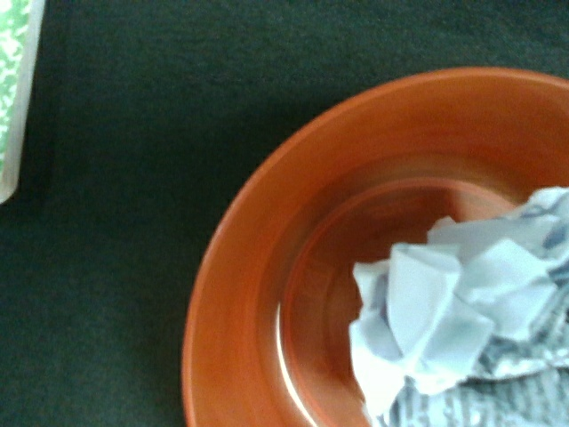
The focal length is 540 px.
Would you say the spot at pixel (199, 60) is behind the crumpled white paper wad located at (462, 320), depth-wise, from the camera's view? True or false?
True.

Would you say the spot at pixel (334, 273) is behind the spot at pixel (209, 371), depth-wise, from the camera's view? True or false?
True.

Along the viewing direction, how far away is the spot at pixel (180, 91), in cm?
Along the camera's viewing axis, the spot at pixel (180, 91) is 15.7 cm out.

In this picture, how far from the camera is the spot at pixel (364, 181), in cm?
Relative to the camera, the spot at pixel (364, 181) sits at a depth of 15.0 cm.

